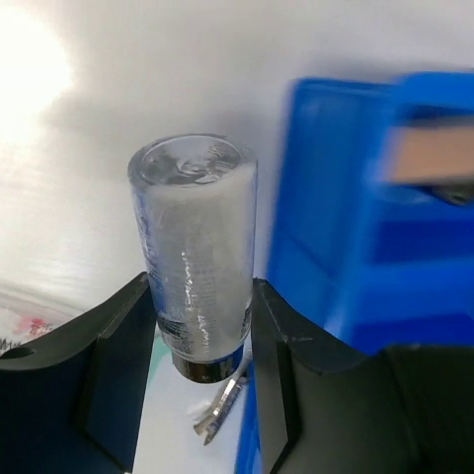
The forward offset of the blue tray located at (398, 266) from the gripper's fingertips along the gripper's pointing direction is 4 cm.
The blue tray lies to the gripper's right.
